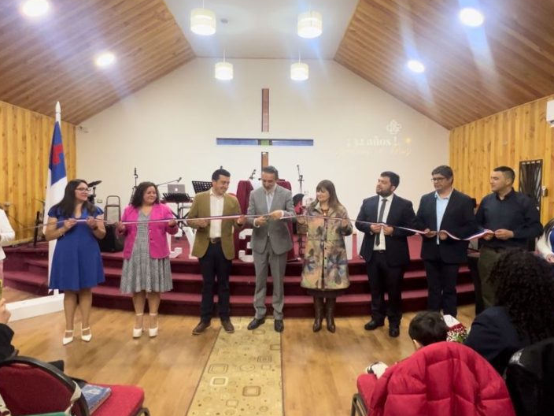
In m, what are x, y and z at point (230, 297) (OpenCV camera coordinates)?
(-0.55, 1.08, 5.00)

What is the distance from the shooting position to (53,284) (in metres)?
3.57

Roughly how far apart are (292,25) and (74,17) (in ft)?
12.3

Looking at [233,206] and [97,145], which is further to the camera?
[97,145]

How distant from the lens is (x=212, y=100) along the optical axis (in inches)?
359

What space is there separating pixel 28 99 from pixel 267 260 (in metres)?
5.69

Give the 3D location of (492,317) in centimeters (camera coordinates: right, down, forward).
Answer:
(92, 47, 174)

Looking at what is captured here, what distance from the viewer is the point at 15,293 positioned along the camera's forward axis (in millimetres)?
5651

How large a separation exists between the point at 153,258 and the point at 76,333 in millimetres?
1165

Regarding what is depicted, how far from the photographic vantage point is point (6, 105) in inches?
275

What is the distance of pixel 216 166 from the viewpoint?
9.20 m

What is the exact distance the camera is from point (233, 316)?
4.74 metres

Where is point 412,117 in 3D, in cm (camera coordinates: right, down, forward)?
(300, -199, 901)

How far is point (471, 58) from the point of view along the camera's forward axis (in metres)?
5.60

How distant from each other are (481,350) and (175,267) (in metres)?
4.47

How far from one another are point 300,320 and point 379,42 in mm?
4662

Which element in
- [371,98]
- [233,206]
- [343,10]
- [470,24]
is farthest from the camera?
[371,98]

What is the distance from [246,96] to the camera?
9.04 m

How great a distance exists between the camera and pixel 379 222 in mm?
4112

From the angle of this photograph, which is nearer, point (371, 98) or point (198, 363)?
point (198, 363)

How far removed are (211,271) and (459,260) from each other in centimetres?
236

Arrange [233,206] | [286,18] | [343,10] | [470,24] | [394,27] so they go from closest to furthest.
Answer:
[286,18] → [343,10] → [470,24] → [233,206] → [394,27]

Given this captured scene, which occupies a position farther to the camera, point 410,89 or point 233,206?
point 410,89
